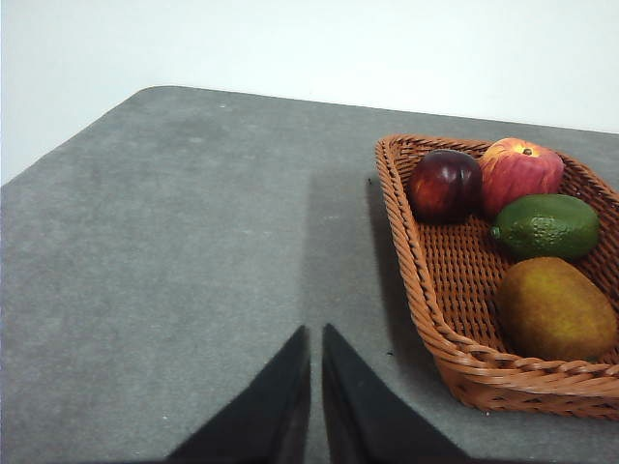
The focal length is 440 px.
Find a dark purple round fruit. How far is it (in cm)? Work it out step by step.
Position in the image: (443, 190)
Edges: (444, 149), (444, 222)
Apparent size = 222 - 149 = 73 px
Real size ≈ 6.3 cm
Depth = focal length × real size / apparent size = 440 × 6.3 / 73 = 38.0 cm
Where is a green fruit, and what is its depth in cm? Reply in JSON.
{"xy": [546, 224], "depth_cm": 32.2}
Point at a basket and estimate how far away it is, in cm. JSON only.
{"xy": [452, 265], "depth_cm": 33.8}
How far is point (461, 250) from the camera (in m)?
0.359
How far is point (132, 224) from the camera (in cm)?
35.8
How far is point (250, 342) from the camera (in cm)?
26.7
